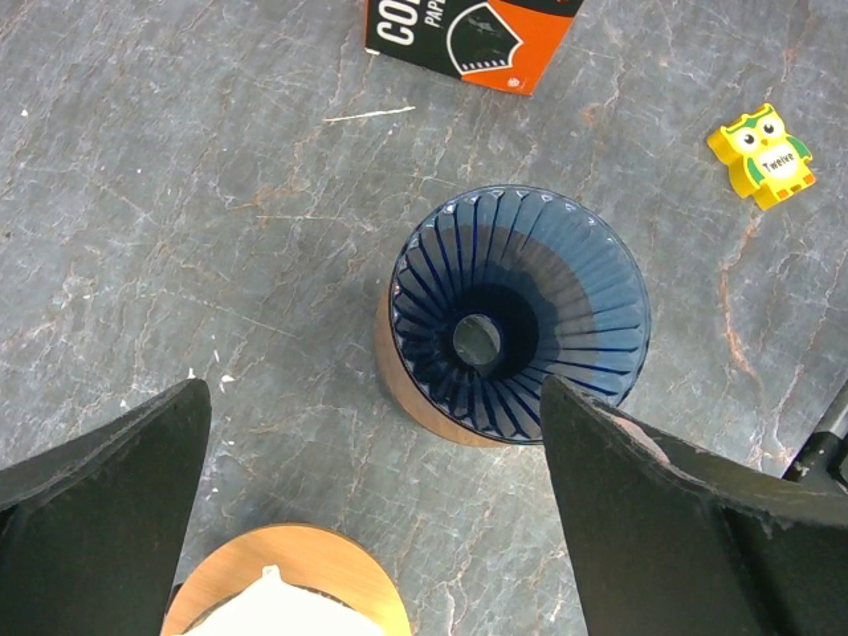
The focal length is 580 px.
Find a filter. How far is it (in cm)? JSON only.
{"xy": [513, 308], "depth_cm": 26.4}
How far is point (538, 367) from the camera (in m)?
0.25
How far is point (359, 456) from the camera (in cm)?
38.0
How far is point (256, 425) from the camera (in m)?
0.38
